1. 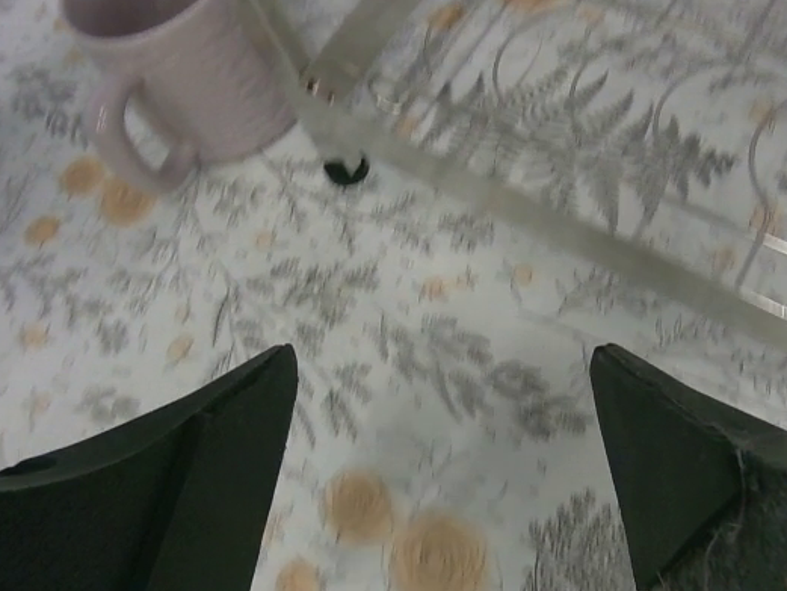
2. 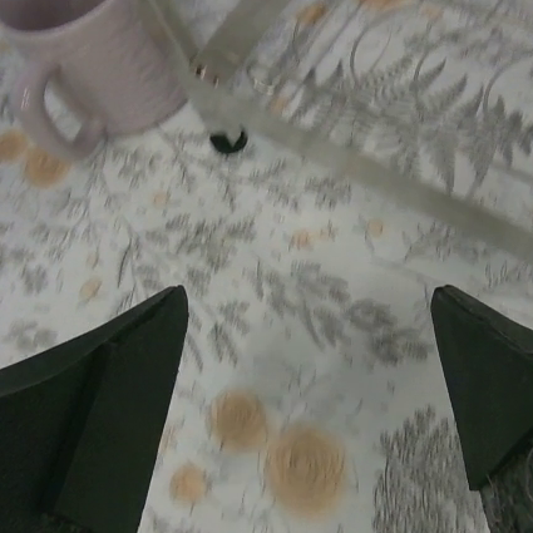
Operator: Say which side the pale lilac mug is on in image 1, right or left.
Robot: Left
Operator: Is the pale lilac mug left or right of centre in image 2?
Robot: Left
